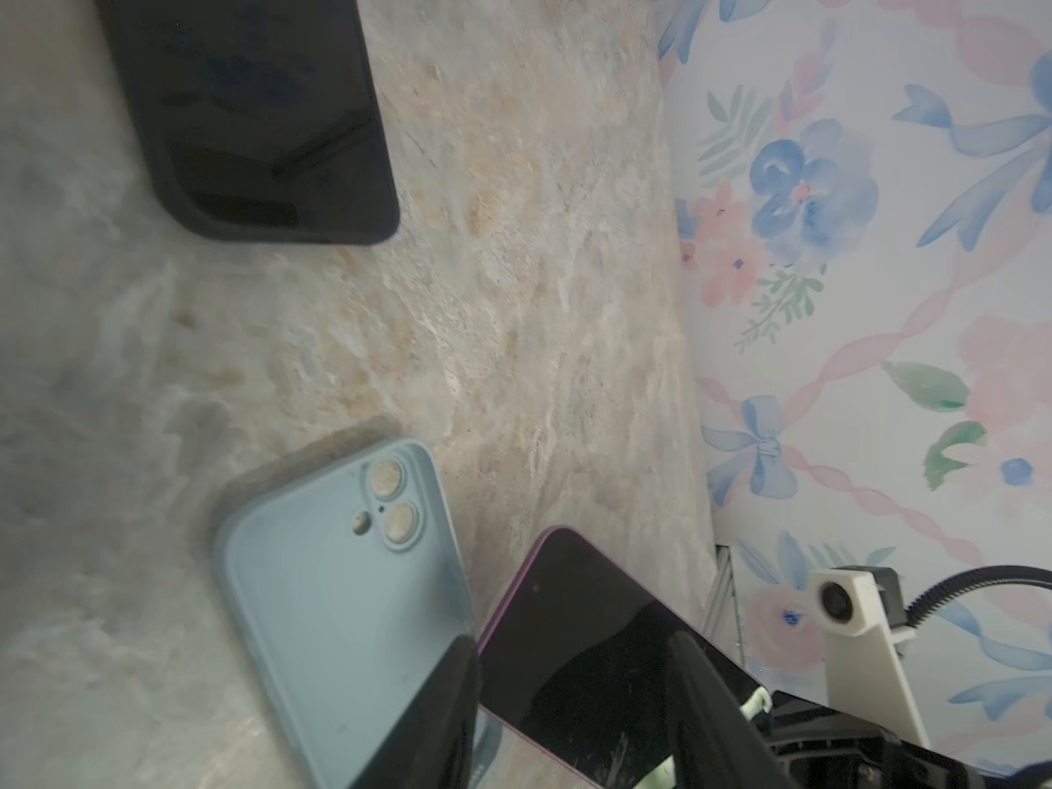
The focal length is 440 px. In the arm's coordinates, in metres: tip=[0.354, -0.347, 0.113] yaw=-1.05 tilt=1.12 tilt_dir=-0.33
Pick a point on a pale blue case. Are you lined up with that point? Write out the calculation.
Pale blue case: pixel (353, 609)
Spot straight below the gripper: (314, 597)
Gap right in the picture ≈ 0.015 m
Gap up in the picture ≈ -0.006 m
Picture right, in the arm's axes = (cos(yaw), sin(yaw)) = (cos(-1.05), sin(-1.05)) = (0.498, -0.867)
Picture up, in the arm's axes = (-sin(yaw), cos(yaw)) = (0.867, 0.498)
Move = gap right * picture right + gap up * picture up = 0.015 * (0.498, -0.867) + (-0.006) * (0.867, 0.498) = (0.002, -0.016) m
Goal = tip + move = (0.354, -0.347) + (0.002, -0.016) = (0.356, -0.363) m
Length of the move = sqrt(0.002^2 + (-0.016)^2) = 0.016 m
Lined up (within 0.02 m)? 0.016 < 0.02, so yes
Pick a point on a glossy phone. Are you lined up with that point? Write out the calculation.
Glossy phone: pixel (572, 647)
Spot straight below the gripper: (314, 597)
Gap right in the picture ≈ 0.078 m
Gap up in the picture ≈ -0.027 m
Picture right, in the arm's axes = (cos(yaw), sin(yaw)) = (cos(-1.05), sin(-1.05)) = (0.498, -0.867)
Picture up, in the arm's axes = (-sin(yaw), cos(yaw)) = (0.867, 0.498)
Move = gap right * picture right + gap up * picture up = 0.078 * (0.498, -0.867) + (-0.027) * (0.867, 0.498) = (0.015, -0.081) m
Goal = tip + move = (0.354, -0.347) + (0.015, -0.081) = (0.369, -0.428) m
Length of the move = sqrt(0.015^2 + (-0.081)^2) = 0.082 m
Lined up (within 0.02 m)? 0.082 >= 0.02, so no
